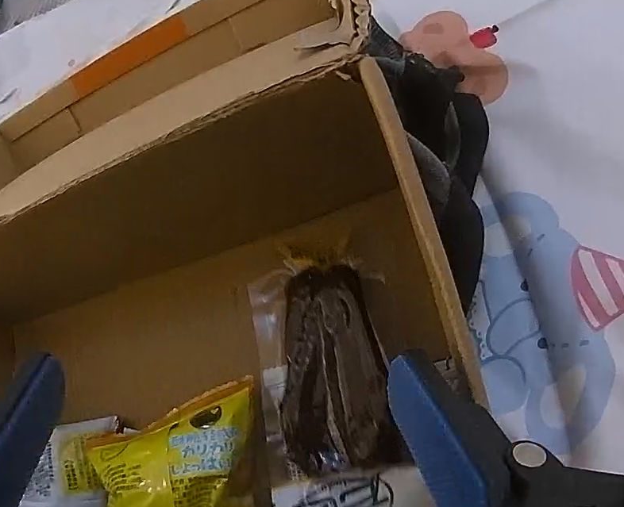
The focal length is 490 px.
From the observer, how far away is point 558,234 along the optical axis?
0.663 ft

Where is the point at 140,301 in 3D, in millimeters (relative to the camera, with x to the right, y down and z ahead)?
(-94, 27, 259)

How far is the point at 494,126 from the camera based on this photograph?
0.796ft

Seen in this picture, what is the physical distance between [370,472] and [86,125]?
0.302 metres

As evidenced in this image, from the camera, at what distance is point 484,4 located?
0.909 ft

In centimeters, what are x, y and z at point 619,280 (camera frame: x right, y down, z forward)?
(13.2, 1.3, 17.9)

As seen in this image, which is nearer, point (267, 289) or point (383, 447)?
point (383, 447)

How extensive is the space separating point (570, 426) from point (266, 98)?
0.562 ft

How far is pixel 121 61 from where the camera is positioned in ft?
0.997

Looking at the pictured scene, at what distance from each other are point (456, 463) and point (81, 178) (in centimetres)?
15.1

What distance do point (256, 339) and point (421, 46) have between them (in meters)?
0.209

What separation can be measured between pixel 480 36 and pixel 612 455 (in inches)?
9.37

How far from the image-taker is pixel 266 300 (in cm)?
23.6

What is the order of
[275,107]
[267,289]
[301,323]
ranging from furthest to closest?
[267,289], [301,323], [275,107]

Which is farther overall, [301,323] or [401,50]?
[401,50]

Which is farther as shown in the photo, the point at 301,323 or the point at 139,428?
the point at 139,428

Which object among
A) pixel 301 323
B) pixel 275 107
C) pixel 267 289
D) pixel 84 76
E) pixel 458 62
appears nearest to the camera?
pixel 275 107

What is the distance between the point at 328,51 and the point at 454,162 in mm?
114

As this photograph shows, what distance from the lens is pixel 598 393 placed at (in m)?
0.167

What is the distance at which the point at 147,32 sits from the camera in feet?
0.967

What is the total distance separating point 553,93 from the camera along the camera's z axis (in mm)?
229

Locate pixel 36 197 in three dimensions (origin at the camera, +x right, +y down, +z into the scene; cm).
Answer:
(-10.9, -2.2, 17.1)

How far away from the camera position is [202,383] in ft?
0.769
